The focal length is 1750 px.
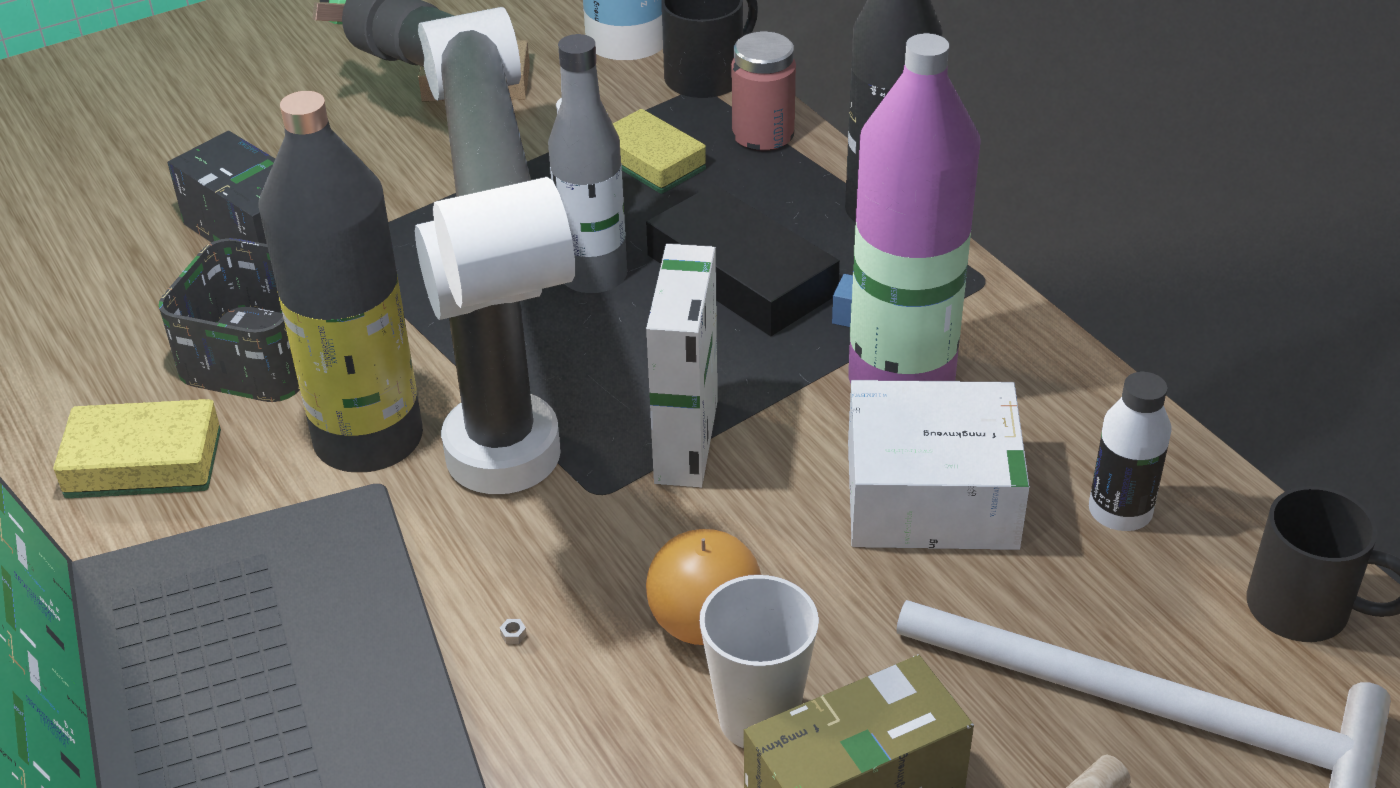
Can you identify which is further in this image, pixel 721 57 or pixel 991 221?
pixel 991 221

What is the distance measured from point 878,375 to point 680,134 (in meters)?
0.39

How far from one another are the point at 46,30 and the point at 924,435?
3.628ft

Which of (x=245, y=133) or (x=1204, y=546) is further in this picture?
(x=245, y=133)

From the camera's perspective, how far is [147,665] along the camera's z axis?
1218mm

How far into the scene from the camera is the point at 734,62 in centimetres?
165.6

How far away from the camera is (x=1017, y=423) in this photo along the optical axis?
4.281 ft

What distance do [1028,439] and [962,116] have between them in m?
0.28

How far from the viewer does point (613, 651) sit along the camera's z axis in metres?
1.24

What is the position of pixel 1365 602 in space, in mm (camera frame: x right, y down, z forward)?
(464, 146, 1224)

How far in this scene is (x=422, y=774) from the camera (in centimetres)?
114.6

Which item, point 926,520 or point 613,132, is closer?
point 926,520

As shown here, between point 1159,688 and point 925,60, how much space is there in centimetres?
45.9

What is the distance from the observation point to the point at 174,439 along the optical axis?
1358 mm

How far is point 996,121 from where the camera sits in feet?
9.69

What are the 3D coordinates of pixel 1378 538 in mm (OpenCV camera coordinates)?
(862, 184, 2229)

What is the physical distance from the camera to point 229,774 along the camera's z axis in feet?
3.77
